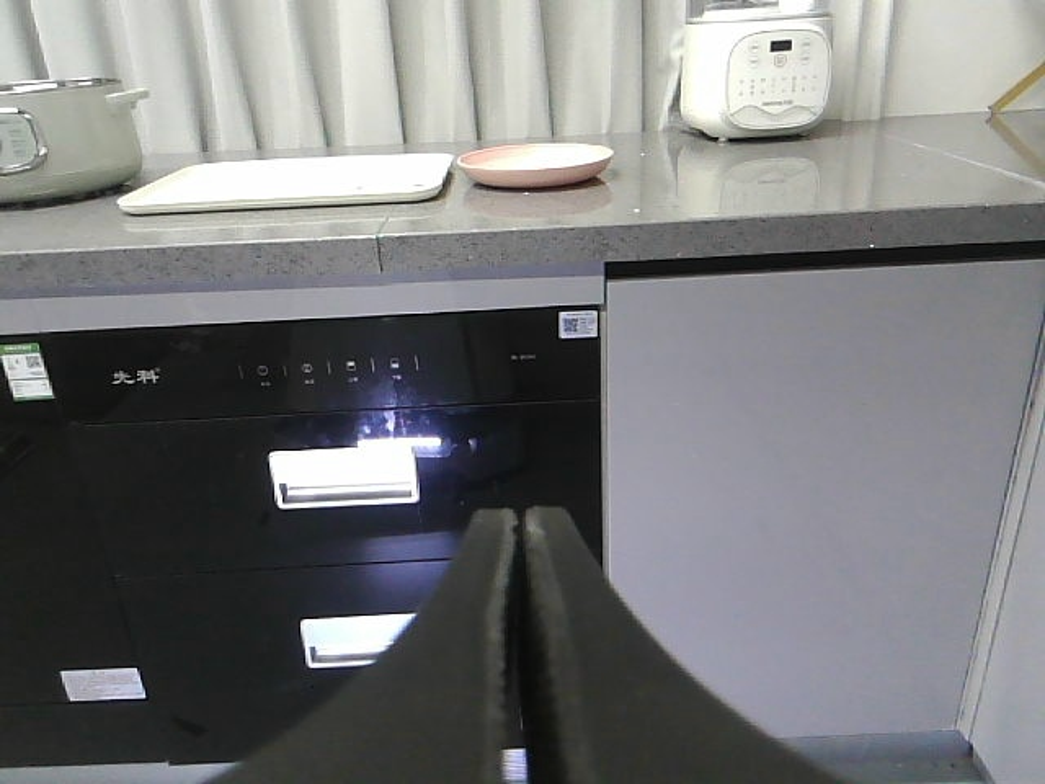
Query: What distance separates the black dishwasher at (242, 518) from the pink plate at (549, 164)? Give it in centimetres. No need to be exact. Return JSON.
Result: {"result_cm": 59}
